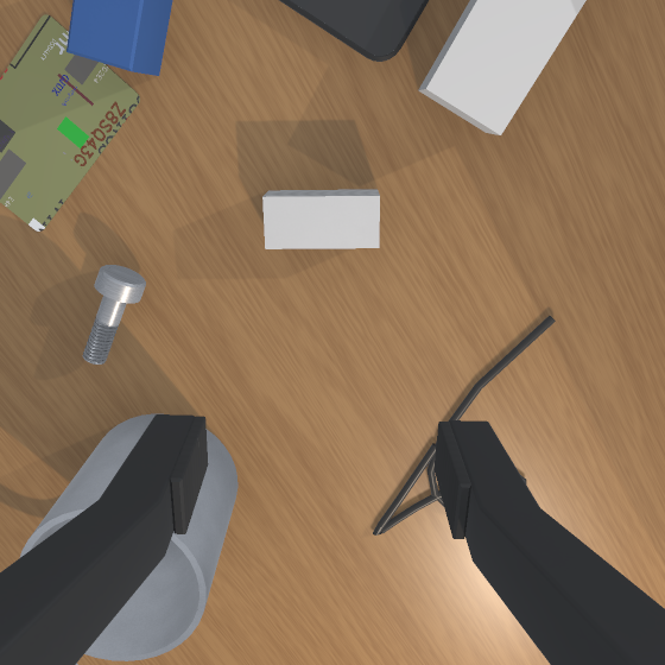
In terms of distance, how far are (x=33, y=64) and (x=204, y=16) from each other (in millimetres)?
82

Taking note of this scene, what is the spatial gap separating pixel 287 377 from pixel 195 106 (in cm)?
14.3

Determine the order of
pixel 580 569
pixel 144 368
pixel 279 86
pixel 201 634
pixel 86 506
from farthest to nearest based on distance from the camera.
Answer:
1. pixel 201 634
2. pixel 144 368
3. pixel 279 86
4. pixel 86 506
5. pixel 580 569

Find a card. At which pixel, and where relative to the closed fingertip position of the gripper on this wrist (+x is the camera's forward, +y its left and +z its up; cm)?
(54,121), offset (16.4, 12.9, 12.3)

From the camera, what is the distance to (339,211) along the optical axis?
28.9 cm

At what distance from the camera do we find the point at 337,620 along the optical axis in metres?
0.396

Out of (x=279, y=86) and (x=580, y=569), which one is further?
(x=279, y=86)

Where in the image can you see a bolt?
[112, 308]

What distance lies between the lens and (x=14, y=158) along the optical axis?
0.306 meters

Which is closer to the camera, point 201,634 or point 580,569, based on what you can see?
point 580,569

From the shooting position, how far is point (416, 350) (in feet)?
1.100

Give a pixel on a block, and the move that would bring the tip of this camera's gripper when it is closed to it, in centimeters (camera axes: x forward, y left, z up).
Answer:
[321,219], offset (15.4, 0.3, 7.5)

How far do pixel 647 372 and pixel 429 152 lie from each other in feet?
0.539

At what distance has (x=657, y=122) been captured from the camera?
0.295 m

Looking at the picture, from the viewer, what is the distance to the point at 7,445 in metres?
0.360

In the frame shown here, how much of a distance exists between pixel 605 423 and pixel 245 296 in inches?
8.10

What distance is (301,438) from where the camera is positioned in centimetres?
35.4

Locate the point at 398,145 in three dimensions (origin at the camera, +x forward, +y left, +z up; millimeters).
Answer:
(301, -31, 88)

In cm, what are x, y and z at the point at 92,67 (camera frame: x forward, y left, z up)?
(29.1, 11.0, 12.1)

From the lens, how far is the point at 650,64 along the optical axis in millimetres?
287
